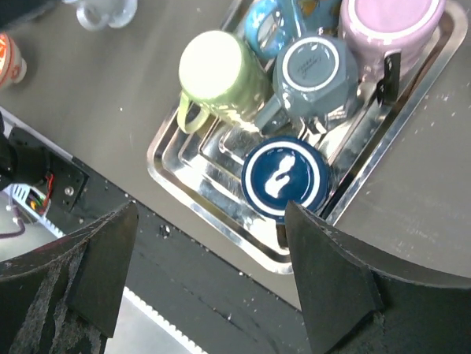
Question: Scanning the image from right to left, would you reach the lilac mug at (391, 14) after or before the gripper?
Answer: Before

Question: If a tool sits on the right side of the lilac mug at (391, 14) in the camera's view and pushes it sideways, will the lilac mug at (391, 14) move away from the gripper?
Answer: No

